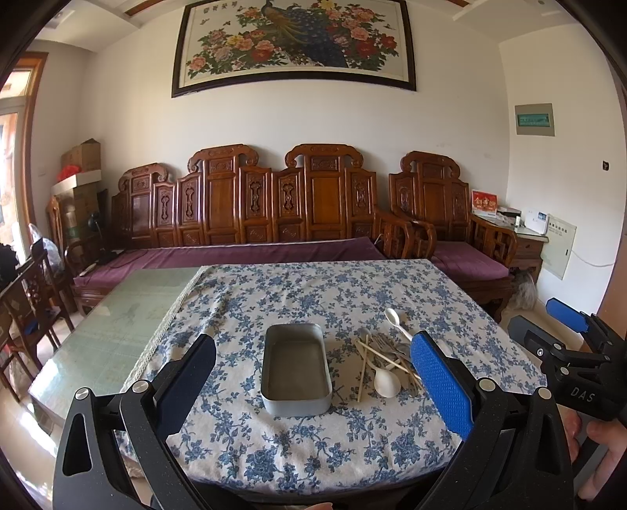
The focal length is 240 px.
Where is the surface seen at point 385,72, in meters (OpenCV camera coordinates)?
(0.523, -1.401, 1.258)

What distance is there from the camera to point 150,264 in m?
1.239

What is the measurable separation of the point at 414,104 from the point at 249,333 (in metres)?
1.820

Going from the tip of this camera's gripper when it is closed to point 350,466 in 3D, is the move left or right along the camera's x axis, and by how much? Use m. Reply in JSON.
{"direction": "right", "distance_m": 0.057}

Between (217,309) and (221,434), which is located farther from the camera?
(217,309)

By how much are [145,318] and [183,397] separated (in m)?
0.707

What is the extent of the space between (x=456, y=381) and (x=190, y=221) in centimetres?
176.0

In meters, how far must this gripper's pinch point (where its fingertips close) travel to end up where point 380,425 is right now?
0.341

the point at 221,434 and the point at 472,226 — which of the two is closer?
the point at 221,434

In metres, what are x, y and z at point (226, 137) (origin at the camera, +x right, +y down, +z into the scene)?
(-0.602, -0.902, 1.430)

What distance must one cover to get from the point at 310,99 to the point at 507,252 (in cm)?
167.5

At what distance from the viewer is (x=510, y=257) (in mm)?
1167

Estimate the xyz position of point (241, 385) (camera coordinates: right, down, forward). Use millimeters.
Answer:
(-143, 237, 426)

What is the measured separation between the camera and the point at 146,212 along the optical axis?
1.496m

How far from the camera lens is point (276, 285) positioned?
0.809 metres

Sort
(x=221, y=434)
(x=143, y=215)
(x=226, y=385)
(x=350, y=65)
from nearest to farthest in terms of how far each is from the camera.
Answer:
(x=221, y=434) < (x=226, y=385) < (x=350, y=65) < (x=143, y=215)

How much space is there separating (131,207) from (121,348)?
153.5 centimetres

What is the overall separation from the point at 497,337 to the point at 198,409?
0.752 metres

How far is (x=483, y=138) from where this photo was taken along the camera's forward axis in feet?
4.742

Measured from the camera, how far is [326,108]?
1389 mm

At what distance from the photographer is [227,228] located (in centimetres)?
155.1

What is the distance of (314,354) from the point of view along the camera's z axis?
20.11 inches

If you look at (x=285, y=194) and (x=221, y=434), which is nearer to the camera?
(x=221, y=434)

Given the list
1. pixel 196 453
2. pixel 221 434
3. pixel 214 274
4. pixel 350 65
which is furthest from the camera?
pixel 350 65

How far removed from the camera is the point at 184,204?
4.941 ft

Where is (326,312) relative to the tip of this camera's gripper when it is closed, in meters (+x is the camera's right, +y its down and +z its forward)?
(0.036, 0.092, 0.531)

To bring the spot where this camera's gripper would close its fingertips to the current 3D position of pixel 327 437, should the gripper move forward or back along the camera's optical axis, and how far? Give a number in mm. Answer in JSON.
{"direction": "forward", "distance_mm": 197}
